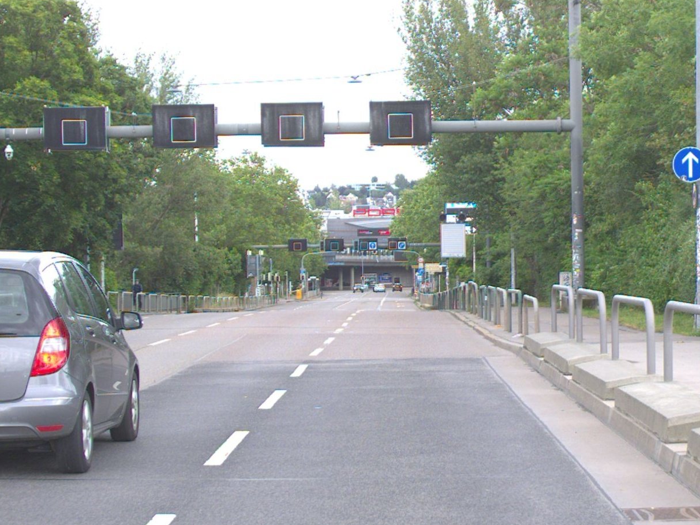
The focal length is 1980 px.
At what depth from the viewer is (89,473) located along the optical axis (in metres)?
13.3

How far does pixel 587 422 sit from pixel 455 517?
6.57 meters

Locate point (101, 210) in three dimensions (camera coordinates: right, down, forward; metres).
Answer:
(-9.71, -2.01, 77.85)

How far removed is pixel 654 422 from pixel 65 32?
58.2 m

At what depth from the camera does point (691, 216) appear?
139ft

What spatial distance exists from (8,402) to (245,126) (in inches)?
1804

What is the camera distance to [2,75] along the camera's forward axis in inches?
2828

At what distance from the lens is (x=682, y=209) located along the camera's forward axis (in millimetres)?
42424

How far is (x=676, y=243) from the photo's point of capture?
153 feet

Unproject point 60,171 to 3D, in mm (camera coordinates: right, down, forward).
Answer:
(-10440, -3250, 71827)

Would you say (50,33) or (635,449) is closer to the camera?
(635,449)

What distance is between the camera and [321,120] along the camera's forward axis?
189ft

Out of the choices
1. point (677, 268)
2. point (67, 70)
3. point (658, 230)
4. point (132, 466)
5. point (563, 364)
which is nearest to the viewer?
point (132, 466)

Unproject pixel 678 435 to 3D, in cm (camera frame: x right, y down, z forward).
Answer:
(238, 125, 1422)

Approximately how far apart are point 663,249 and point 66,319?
36.3 m

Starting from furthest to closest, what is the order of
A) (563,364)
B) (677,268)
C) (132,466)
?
1. (677,268)
2. (563,364)
3. (132,466)

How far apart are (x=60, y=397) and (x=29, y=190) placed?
60.4 m

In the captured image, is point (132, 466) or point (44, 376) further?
point (132, 466)

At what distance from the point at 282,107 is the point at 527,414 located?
3927 cm

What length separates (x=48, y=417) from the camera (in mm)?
12732

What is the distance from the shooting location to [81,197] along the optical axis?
79147 millimetres

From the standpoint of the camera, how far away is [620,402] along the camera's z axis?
1801cm

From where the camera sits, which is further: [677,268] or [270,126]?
[270,126]
